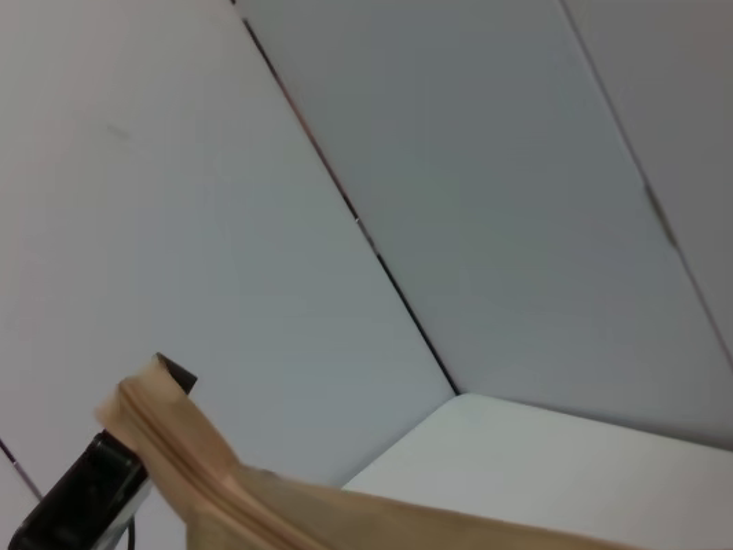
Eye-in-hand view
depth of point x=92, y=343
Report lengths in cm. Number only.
78.7
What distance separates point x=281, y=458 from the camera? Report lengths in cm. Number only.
86.0
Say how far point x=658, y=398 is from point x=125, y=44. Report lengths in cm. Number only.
56.5
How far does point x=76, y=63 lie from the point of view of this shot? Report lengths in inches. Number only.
30.3
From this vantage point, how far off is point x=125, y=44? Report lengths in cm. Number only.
78.5
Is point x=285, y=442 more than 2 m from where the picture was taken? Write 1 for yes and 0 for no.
0
